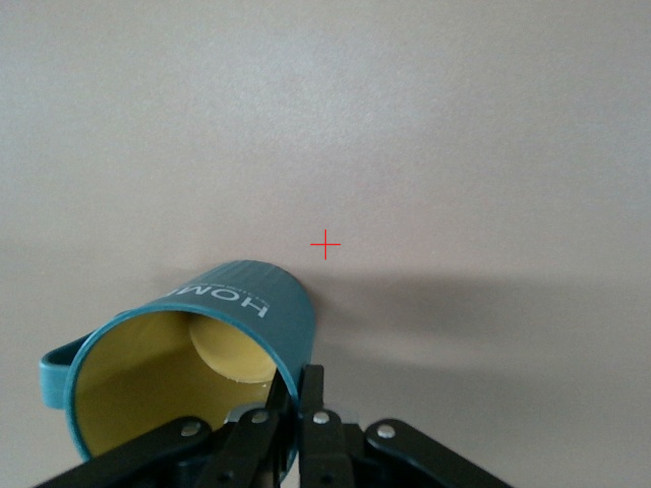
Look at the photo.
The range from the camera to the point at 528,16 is 193 millimeters.
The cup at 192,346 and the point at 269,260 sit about 62 millimeters from each other.
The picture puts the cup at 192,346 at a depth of 213 millimeters.
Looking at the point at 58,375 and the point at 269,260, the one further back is the point at 269,260.
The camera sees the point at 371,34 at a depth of 201 millimeters.
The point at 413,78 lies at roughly 202 millimeters from the camera.
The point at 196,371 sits 205 millimeters from the camera.
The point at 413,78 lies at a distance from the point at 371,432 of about 170 millimeters.
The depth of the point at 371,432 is 109 millimeters.
